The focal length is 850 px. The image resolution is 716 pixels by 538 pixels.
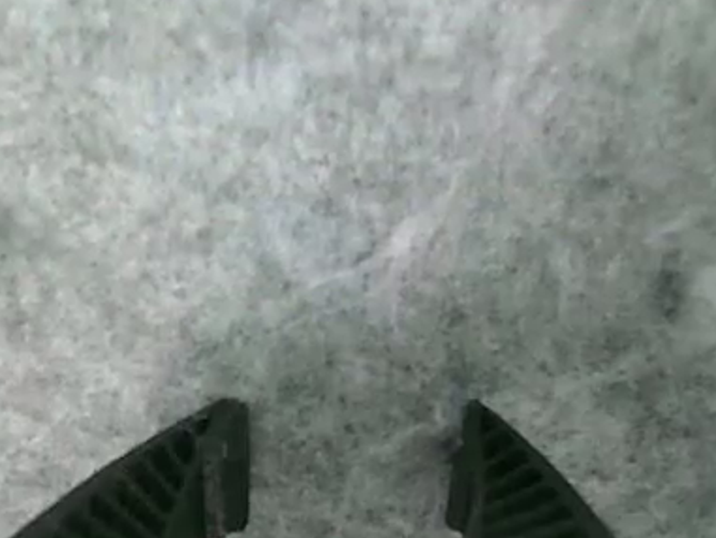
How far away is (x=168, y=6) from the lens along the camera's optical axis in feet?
0.318

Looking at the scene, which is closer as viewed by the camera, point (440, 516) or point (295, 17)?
point (295, 17)

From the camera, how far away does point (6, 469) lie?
111 millimetres

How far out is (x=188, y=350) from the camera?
0.109m

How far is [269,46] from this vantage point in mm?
100

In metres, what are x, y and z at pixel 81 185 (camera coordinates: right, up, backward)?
(-0.034, 0.010, -0.101)

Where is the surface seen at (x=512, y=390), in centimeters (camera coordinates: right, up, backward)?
(2.1, -1.6, -11.6)

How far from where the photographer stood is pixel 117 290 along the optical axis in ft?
0.347

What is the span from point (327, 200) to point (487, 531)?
0.147ft

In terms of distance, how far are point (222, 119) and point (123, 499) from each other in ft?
0.151

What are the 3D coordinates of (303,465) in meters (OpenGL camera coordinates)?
(-0.007, -0.027, -0.116)

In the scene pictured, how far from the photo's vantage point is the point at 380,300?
4.33 inches

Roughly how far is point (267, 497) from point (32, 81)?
62 mm

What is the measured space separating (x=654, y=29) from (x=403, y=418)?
58 mm

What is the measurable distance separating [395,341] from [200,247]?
2.8cm

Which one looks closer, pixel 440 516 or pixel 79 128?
pixel 79 128

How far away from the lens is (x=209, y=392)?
11.1 centimetres

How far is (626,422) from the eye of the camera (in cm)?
11.9

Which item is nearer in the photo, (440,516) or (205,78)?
(205,78)

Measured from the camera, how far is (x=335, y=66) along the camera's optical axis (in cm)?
10.1

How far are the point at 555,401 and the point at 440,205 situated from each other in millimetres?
32
